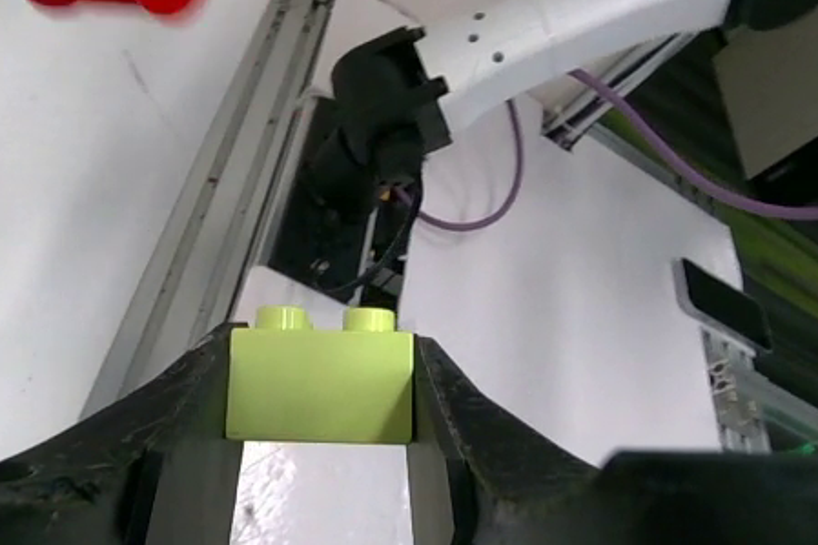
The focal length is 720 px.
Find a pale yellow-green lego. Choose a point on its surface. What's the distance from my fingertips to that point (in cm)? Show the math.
Where the fingertips would meet: pixel (324, 347), depth ≈ 14.9 cm
Pale yellow-green lego: pixel (303, 383), depth ≈ 12.3 cm
Ahead = object depth − fingertip depth = 12.3 − 14.9 = -2.6 cm
Right of the fingertips ≈ -0.3 cm
Down from the fingertips ≈ 0.3 cm
Distance = √(ahead² + right² + down²) = √((-2.6)² + (-0.3)² + 0.3²) = 2.6 cm
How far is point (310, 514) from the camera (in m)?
0.445
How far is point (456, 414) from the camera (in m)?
0.097
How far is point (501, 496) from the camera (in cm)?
6.5
